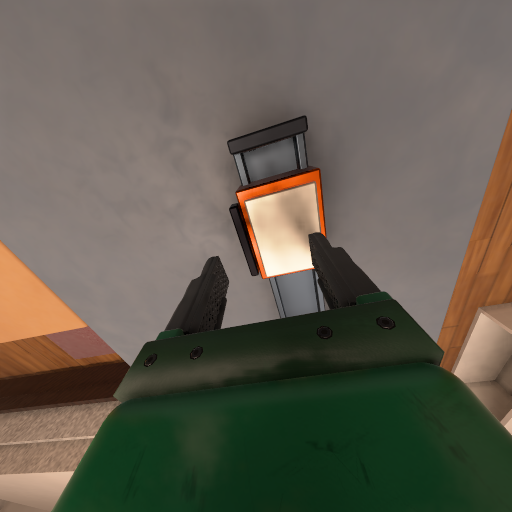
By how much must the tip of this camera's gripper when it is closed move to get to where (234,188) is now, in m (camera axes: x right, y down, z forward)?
(-0.031, -0.073, 0.036)

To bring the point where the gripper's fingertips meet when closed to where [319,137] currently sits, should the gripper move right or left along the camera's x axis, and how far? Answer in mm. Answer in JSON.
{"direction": "right", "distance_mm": 50}

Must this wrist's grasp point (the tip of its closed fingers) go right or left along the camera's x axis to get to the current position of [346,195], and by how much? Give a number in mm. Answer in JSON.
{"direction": "right", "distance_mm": 86}

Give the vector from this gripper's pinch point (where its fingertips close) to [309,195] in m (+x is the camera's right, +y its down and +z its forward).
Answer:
(0.032, -0.049, -0.016)

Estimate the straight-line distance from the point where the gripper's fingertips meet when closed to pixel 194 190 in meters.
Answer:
0.109

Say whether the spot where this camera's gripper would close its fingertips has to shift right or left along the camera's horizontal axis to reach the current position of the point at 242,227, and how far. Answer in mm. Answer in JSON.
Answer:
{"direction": "left", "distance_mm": 20}

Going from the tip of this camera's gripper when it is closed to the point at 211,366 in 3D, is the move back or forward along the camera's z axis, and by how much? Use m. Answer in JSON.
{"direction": "back", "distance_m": 0.097}

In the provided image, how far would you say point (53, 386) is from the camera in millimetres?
1498

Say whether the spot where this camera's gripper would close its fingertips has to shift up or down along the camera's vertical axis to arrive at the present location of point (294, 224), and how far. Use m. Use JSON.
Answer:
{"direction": "up", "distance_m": 0.029}

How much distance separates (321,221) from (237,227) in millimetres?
72

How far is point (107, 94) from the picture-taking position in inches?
6.10

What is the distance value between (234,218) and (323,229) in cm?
7.7

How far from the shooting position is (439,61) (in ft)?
0.459

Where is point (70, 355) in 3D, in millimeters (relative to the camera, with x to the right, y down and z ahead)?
(-1597, 856, 1566)

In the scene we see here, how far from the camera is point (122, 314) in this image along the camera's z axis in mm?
285

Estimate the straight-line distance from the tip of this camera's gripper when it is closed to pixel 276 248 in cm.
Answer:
1.5

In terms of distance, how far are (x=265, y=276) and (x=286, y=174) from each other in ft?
0.315

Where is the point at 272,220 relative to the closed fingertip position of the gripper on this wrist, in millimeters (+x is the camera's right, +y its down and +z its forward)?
(5, -32, -6)

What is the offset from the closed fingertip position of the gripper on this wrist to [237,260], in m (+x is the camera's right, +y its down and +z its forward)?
(-0.032, 0.003, 0.078)

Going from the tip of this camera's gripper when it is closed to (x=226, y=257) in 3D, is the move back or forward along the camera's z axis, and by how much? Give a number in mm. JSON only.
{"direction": "forward", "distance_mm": 77}
